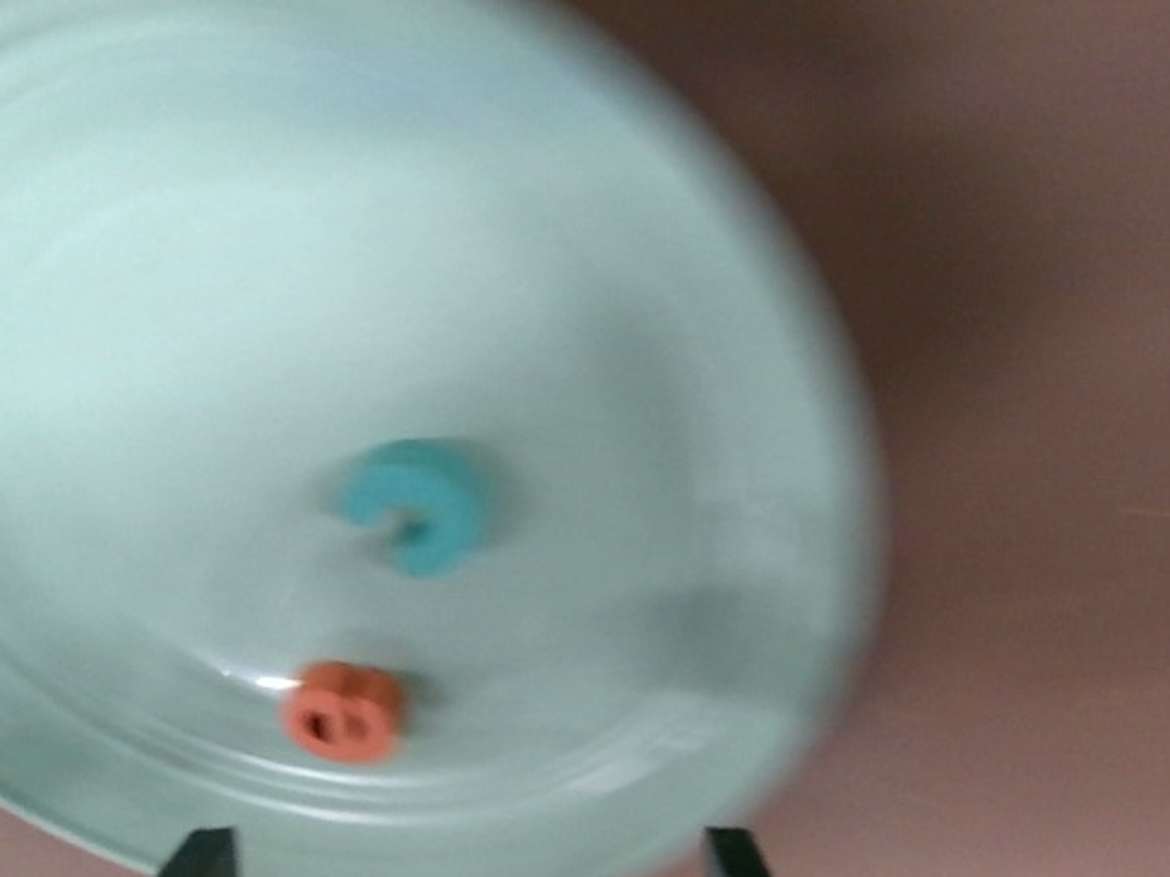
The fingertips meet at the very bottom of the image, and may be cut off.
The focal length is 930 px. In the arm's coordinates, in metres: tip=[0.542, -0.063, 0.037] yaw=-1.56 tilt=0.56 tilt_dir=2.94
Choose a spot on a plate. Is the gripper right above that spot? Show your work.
Plate: pixel (157, 222)
Where the gripper would land: (502, 703)
Gap right in the picture: about -0.052 m
Gap up in the picture: about 0.099 m
Picture right, in the arm's axes = (cos(yaw), sin(yaw)) = (cos(-1.56), sin(-1.56)) = (0.011, -1.000)
Picture up, in the arm's axes = (-sin(yaw), cos(yaw)) = (1.000, 0.011)
Move = gap right * picture right + gap up * picture up = -0.052 * (0.011, -1.000) + 0.099 * (1.000, 0.011) = (0.098, 0.053) m
Target = tip + move = (0.542, -0.063) + (0.098, 0.053) = (0.640, -0.010) m
Distance to move = sqrt(0.098^2 + 0.053^2) = 0.111 m
Lined up (within 0.02 m)? 0.111 >= 0.02, so no
